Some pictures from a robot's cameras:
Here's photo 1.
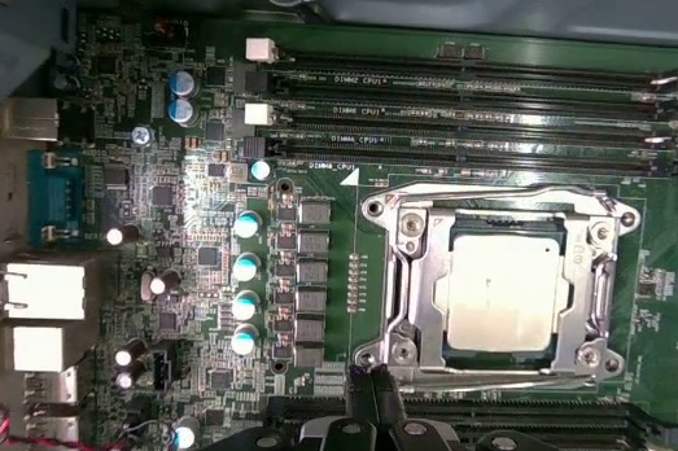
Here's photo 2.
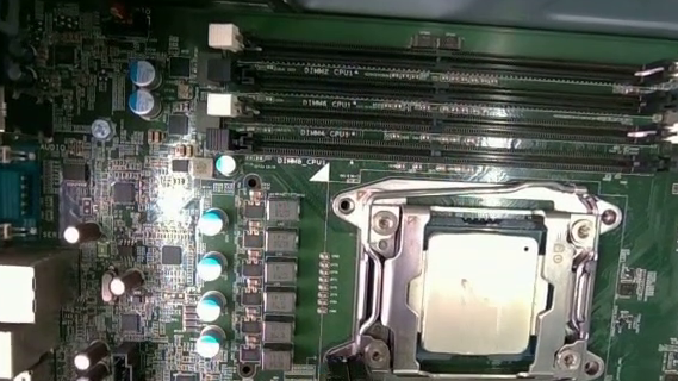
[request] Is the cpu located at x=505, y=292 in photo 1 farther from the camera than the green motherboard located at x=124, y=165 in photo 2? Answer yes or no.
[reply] Yes.
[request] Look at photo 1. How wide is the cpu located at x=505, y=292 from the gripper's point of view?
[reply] About 1.7 inches.
